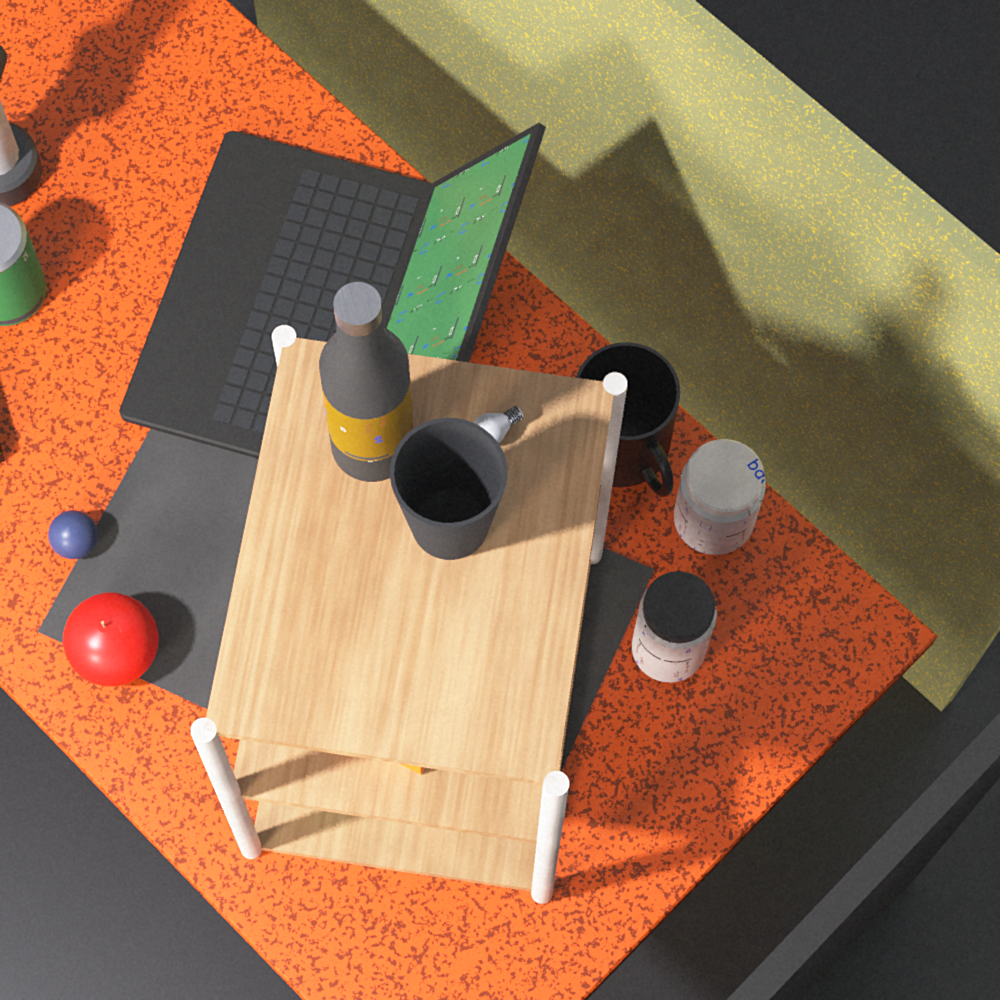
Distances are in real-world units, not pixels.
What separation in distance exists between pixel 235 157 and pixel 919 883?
3.677 feet

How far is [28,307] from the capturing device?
6.941 ft

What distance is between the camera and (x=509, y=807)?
178.3 cm

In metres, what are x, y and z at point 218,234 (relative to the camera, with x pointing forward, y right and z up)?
(2.154, -0.258, 0.243)

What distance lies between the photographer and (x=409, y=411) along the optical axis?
161.7 centimetres

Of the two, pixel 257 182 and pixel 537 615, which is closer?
pixel 537 615

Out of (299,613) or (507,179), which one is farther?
(507,179)

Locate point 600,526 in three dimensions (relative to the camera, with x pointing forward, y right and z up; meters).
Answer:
(1.968, 0.084, -0.022)

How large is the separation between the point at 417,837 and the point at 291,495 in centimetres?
40.5

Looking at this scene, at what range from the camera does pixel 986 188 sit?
2936mm

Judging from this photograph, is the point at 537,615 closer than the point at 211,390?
Yes

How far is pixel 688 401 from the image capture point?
2607mm

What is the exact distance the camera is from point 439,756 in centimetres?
161.1

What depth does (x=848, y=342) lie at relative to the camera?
219.5 cm

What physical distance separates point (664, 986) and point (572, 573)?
1045 millimetres

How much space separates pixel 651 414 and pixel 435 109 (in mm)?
611

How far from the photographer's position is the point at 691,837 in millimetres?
1971

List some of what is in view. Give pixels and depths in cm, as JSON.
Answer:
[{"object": "bottle", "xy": [364, 386], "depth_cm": 154.0}, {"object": "jar", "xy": [719, 497], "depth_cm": 196.6}]
